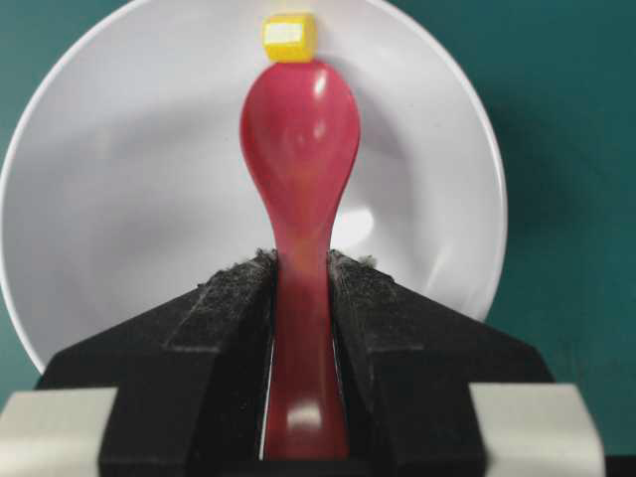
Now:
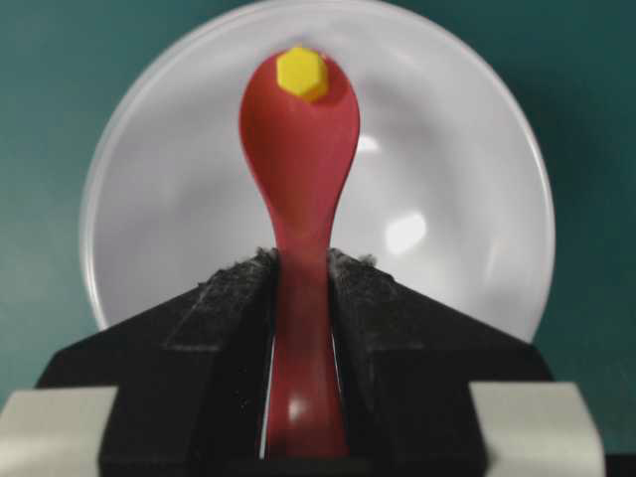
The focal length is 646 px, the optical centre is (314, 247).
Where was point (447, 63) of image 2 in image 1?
[422, 63]
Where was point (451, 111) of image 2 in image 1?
[419, 113]
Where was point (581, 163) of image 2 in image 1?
[538, 187]
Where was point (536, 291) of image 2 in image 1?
[479, 299]
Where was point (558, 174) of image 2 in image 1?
[515, 194]
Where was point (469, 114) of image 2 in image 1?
[437, 118]
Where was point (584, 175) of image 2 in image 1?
[539, 199]
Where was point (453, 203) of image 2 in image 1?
[409, 206]
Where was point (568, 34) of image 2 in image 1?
[542, 60]
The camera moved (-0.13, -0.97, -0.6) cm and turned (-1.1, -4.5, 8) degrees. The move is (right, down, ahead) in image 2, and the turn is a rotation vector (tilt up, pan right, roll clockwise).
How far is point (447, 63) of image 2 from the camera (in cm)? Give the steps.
In image 1: (422, 63)
Lens distortion: small
With the camera's turn undone = (422, 63) rotated by (1.1, 4.5, -8) degrees = (447, 30)
Parallax in y = 30 − 63 = -33 px
Pixels from centre = 30 − 247 = -217 px
Depth = (focal length × move down − pixels from centre × move ahead) ÷ parallax = (646 × (-0.97) − (-217) × (-0.6)) ÷ (-33) = (-626.62 − 130.2) ÷ (-33) = -756.82 ÷ (-33) = 22.9 cm
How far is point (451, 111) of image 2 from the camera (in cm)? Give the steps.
In image 1: (419, 113)
Lens distortion: small
With the camera's turn undone = (419, 113) rotated by (1.1, 4.5, -8) degrees = (451, 81)
Parallax in y = 81 − 111 = -30 px
Pixels from centre = 81 − 247 = -166 px
Depth = (focal length × move down − pixels from centre × move ahead) ÷ parallax = (646 × (-0.97) − (-166) × (-0.6)) ÷ (-30) = (-626.62 − 99.6) ÷ (-30) = -726.22 ÷ (-30) = 24.2 cm
